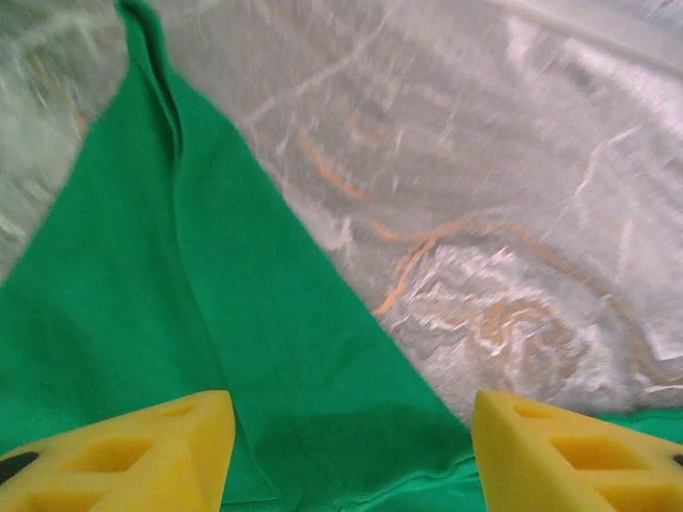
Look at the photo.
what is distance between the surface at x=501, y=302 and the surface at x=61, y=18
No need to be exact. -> About 18 cm.
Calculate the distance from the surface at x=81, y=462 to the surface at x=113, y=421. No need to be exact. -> About 1 cm, straight-line.
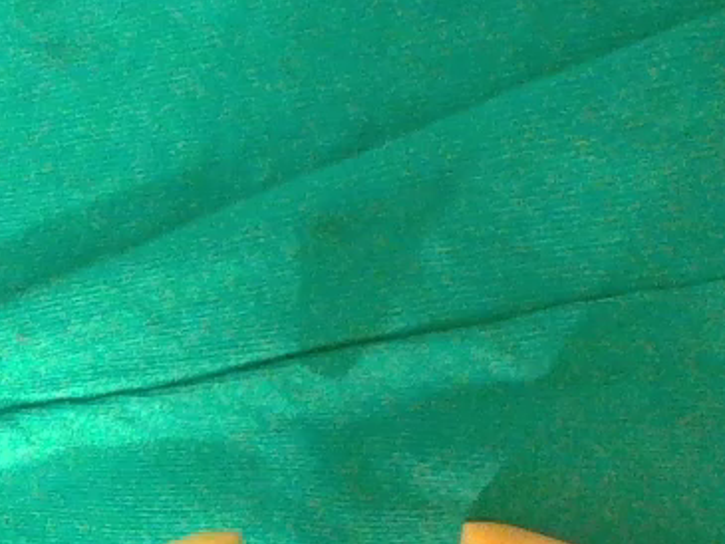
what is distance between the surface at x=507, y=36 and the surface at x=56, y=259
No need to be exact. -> About 7 cm.
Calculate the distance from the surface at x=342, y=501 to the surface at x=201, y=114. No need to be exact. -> About 5 cm, straight-line.
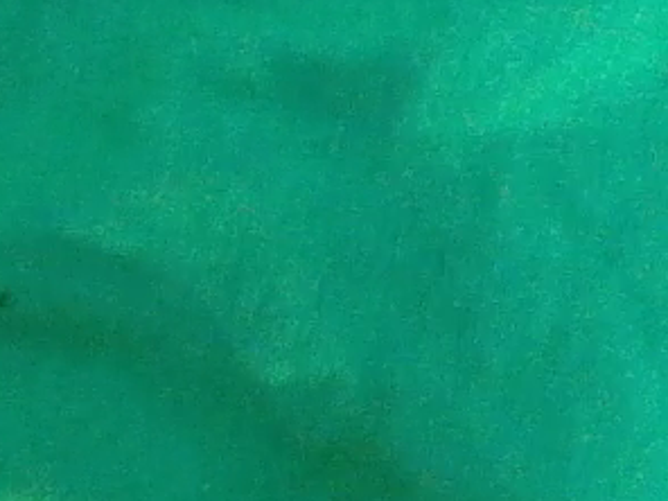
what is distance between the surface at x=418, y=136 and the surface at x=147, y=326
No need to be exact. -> About 4 cm.
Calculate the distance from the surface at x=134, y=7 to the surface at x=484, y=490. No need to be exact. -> About 6 cm, straight-line.
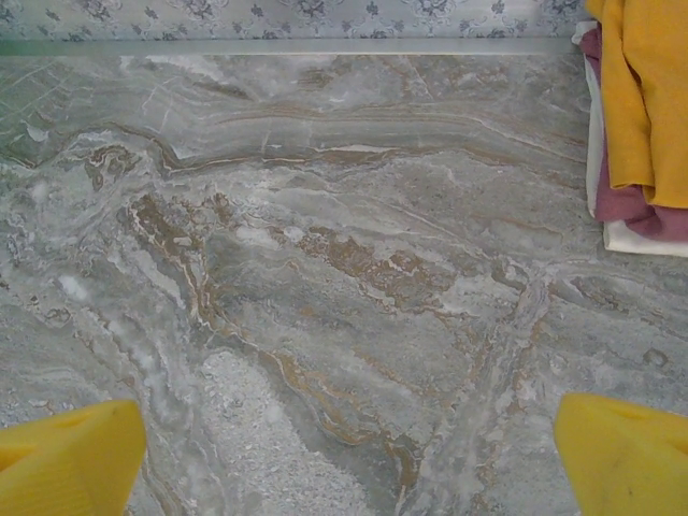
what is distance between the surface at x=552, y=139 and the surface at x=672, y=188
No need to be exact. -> About 11 cm.
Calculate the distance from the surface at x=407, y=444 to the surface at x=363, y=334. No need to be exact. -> About 8 cm, straight-line.
